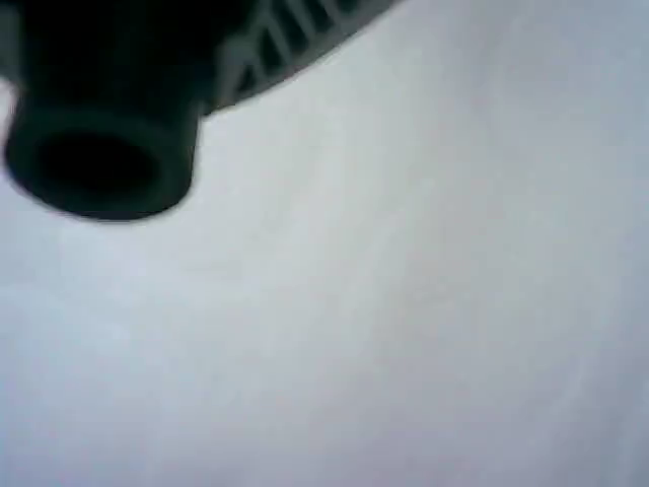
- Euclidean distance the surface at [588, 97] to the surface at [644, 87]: 1 inch
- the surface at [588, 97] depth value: 8 inches
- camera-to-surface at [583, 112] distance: 9 inches
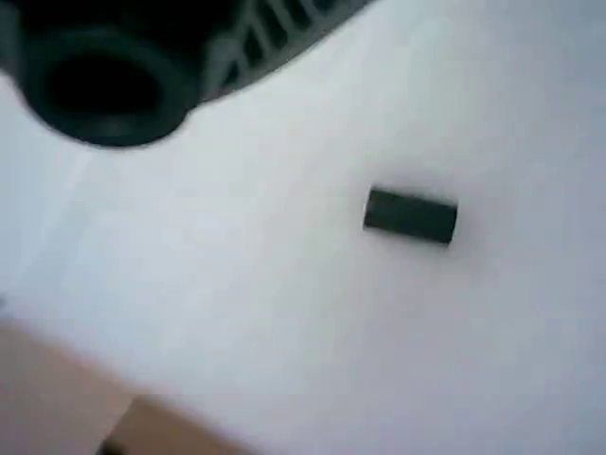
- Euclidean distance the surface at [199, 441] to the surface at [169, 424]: 1 inch
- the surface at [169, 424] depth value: 12 inches
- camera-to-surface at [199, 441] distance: 12 inches
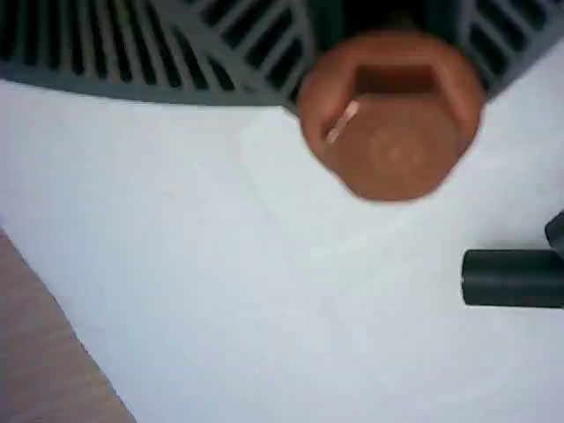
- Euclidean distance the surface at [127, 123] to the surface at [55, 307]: 4 inches
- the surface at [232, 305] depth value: 9 inches
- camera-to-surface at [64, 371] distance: 8 inches
